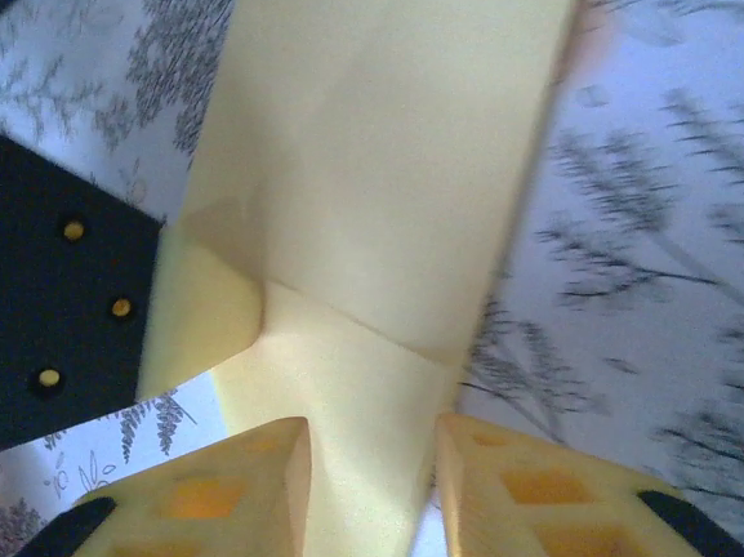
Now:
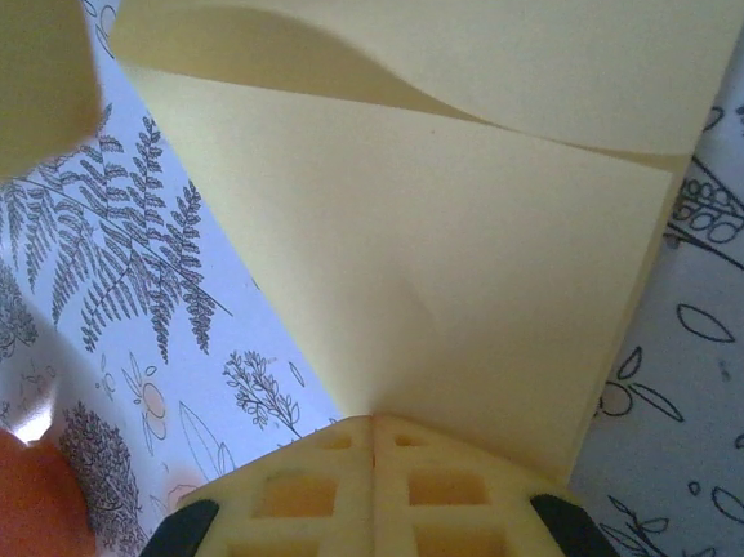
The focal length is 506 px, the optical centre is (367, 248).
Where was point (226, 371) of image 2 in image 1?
hidden
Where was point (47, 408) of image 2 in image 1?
out of view
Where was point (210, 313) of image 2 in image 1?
[177, 421]
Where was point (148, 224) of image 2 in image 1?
hidden
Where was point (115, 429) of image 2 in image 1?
hidden
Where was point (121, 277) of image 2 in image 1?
hidden
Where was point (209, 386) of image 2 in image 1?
hidden
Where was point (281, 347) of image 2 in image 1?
hidden
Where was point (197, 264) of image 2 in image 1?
hidden
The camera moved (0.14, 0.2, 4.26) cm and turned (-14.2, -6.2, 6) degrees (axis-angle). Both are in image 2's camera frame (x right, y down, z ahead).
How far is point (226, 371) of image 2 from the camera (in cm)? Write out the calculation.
Same point in image 1: hidden, so can't triangulate
Depth by eye ≈ 11.9 cm
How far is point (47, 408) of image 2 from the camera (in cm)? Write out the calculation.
Same point in image 1: out of view, so can't triangulate
Depth by eye ≈ 19.4 cm
